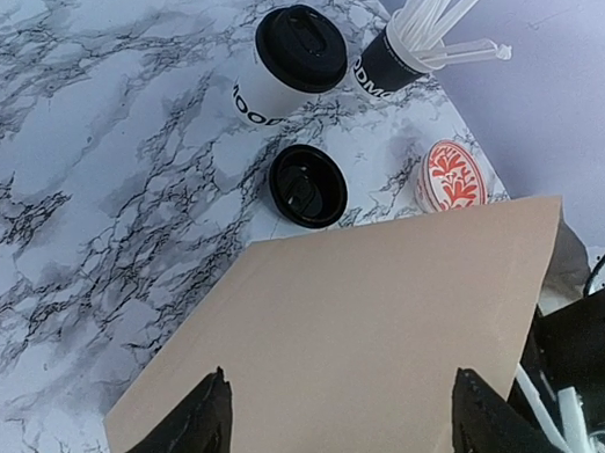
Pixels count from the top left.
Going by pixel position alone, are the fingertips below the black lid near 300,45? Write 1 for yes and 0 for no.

1

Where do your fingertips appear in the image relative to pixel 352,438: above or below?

Above

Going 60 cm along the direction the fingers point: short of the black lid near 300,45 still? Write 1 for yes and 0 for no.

0

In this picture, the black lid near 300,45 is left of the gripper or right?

Left

